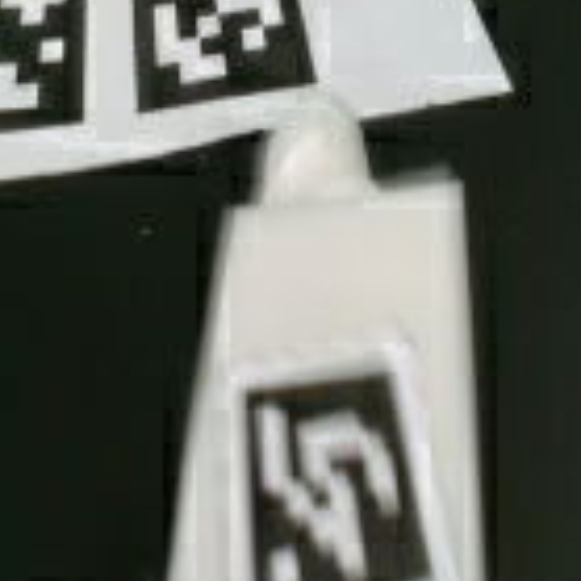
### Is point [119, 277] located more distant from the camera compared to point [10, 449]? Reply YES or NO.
YES.

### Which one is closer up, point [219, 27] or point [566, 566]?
Point [566, 566].

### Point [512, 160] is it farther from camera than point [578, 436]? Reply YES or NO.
YES.

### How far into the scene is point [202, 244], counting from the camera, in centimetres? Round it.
Approximately 15 cm.

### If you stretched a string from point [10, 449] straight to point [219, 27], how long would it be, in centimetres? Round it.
Approximately 9 cm.

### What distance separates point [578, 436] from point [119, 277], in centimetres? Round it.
Approximately 9 cm.

